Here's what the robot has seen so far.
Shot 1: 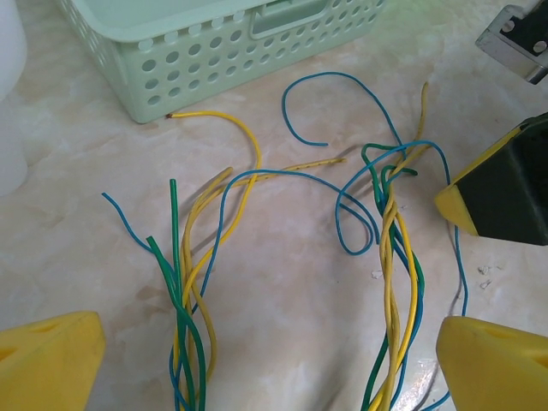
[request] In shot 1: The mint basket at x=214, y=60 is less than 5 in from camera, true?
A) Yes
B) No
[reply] B
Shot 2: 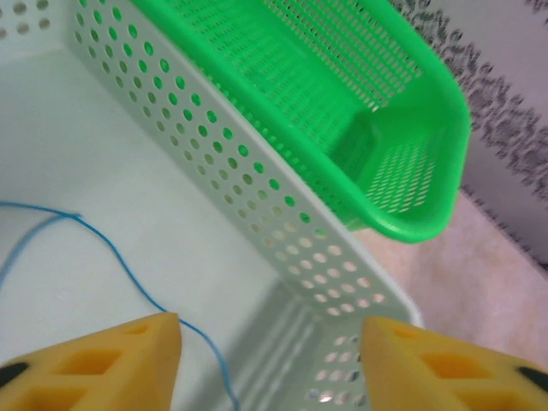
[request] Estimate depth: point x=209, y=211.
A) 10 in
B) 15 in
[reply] A
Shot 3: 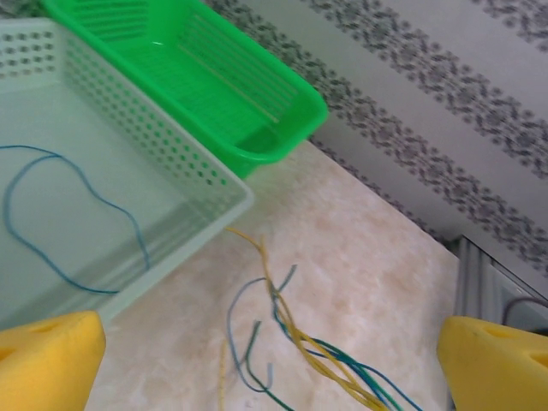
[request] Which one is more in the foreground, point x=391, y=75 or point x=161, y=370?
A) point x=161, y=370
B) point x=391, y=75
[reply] A
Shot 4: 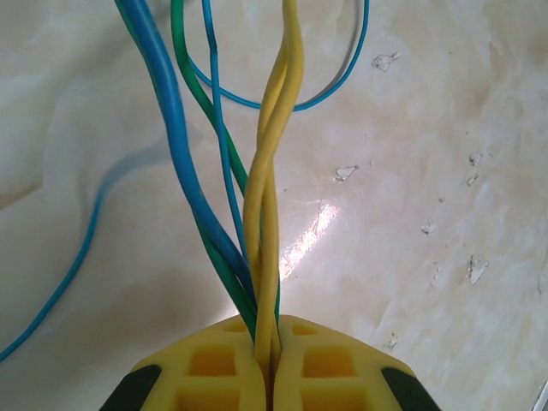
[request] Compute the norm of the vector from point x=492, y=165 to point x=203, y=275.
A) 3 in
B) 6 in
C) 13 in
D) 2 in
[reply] B
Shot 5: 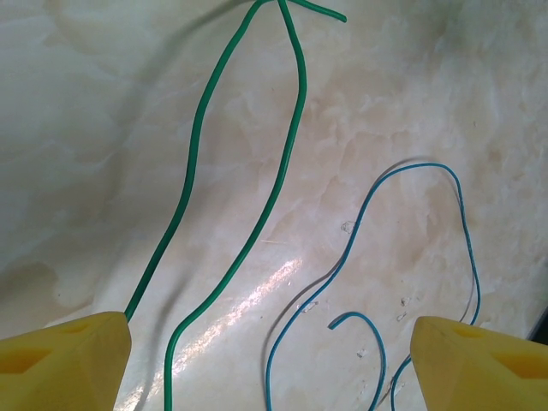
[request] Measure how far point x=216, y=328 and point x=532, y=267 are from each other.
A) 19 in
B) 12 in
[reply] B
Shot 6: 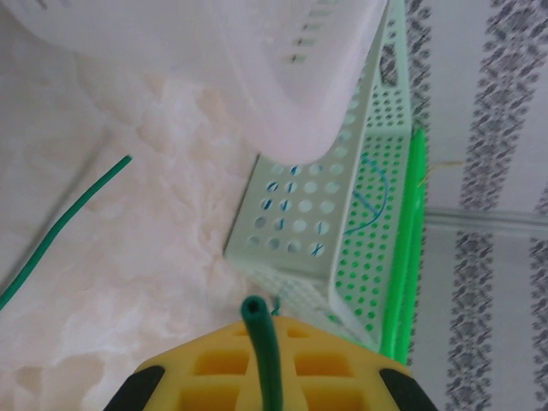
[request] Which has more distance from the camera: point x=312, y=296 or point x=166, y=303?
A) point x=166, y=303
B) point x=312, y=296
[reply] B
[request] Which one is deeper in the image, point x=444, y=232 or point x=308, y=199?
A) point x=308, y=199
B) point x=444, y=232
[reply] B
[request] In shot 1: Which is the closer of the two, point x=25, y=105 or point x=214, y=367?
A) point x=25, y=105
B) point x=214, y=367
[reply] B
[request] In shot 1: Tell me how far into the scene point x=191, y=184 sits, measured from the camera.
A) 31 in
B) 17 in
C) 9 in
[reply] C
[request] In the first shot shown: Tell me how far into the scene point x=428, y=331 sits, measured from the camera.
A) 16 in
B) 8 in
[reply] B
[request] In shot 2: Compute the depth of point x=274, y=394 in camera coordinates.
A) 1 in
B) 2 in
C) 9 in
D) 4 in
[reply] C
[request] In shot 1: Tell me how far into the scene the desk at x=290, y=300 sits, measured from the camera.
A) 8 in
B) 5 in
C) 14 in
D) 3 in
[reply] A
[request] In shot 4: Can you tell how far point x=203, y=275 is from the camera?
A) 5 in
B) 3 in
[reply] A
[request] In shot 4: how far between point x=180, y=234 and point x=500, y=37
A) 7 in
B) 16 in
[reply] A
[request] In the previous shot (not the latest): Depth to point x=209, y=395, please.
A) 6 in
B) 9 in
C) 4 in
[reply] A
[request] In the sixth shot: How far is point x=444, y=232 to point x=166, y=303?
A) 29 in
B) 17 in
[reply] A
